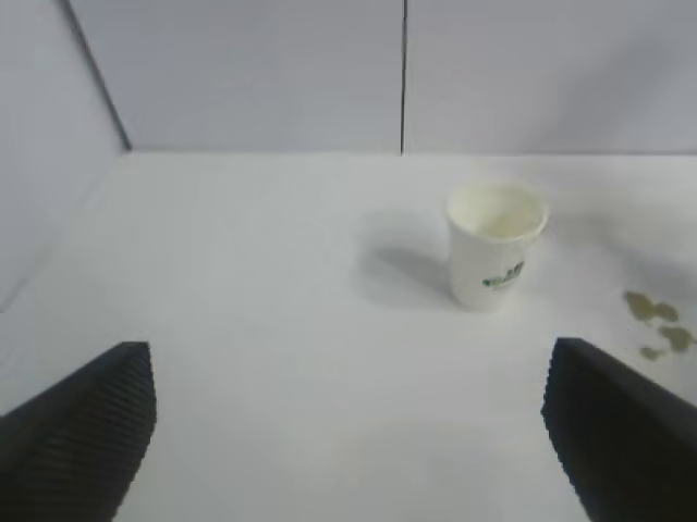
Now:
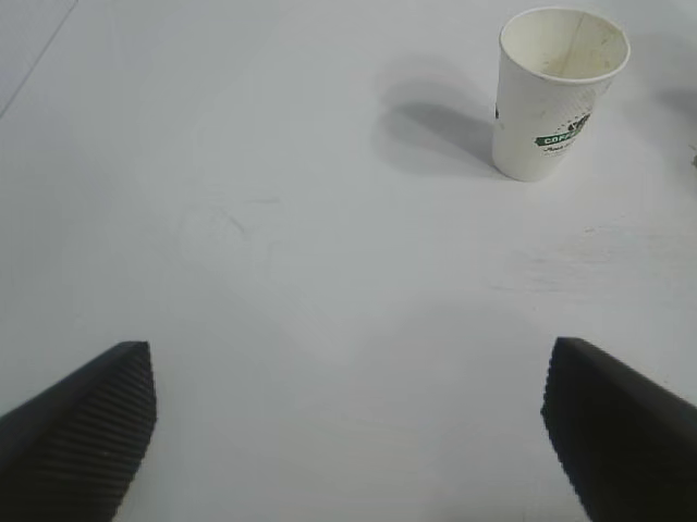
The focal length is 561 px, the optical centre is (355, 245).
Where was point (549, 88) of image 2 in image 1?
[486, 244]
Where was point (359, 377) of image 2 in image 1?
[340, 490]
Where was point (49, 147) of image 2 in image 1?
[80, 292]
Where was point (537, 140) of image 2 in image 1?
[484, 282]
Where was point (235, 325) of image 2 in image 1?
[233, 445]
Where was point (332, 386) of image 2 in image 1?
[316, 498]
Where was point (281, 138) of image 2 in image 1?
[276, 280]
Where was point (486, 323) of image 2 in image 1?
[448, 439]
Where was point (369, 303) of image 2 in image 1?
[349, 423]
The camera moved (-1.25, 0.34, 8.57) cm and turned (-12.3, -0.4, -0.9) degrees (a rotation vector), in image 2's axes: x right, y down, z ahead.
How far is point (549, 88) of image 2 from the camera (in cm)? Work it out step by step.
Match in image 1: (486, 244)
Lens distortion: small
Corrected for the turn = (486, 244) rotated by (12.3, 0.4, 0.9) degrees = (494, 124)
Disparity in x = 494 - 549 = -55 px
Pixels from centre = 494 - 355 = 139 px
Depth = (focal length * move right - pixels from centre * move ahead) / disparity = (561 * (-1.25) - 139 * 8.57) / (-55) = (-701.25 - 1191.23) / (-55) = -1892.48 / (-55) = 34.4 cm
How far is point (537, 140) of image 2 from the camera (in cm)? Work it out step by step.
Match in image 1: (484, 282)
Lens distortion: small
Corrected for the turn = (484, 282) rotated by (12.3, 0.4, 0.9) degrees = (490, 163)
Disparity in x = 490 - 537 = -47 px
Pixels from centre = 490 - 355 = 135 px
Depth = (focal length * move right - pixels from centre * move ahead) / disparity = (561 * (-1.25) - 135 * 8.57) / (-47) = (-701.25 - 1156.95) / (-47) = -1858.2 / (-47) = 39.5 cm
